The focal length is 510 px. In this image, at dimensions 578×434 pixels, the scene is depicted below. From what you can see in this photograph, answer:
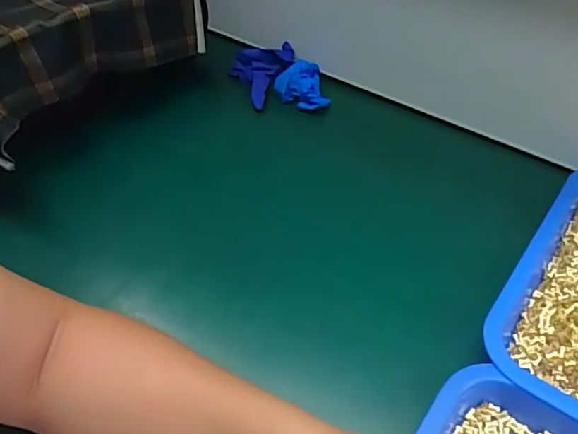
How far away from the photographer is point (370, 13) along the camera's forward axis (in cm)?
60.8

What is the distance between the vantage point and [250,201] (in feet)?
2.09

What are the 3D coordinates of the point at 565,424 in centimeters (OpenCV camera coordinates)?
(20.3, 15.2, 35.9)

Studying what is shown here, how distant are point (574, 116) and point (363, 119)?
0.912 ft

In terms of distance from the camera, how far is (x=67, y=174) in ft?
1.89

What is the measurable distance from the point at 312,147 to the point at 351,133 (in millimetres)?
55

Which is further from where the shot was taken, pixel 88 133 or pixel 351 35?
pixel 351 35

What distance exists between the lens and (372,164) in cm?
65.2

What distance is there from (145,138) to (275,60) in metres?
0.22

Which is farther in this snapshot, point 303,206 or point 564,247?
point 303,206

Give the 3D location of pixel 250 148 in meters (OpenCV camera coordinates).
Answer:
(-0.050, -0.088, 0.659)

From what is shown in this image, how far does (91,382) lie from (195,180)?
0.34 m

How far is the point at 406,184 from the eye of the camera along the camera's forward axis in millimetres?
630

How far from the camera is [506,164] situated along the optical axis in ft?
1.87

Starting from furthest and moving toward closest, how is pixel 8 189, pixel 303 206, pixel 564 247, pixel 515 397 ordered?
pixel 303 206 > pixel 8 189 > pixel 564 247 > pixel 515 397

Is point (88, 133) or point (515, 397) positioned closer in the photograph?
point (515, 397)

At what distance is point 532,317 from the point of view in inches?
17.03

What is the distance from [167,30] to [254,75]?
0.442ft

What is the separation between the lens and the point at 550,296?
1.444 feet

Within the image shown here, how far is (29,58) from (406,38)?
420 mm

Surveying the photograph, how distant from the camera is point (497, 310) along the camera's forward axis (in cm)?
41.7

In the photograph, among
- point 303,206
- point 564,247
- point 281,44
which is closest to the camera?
point 564,247

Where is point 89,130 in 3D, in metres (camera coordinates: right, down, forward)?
(-0.224, -0.098, 0.585)
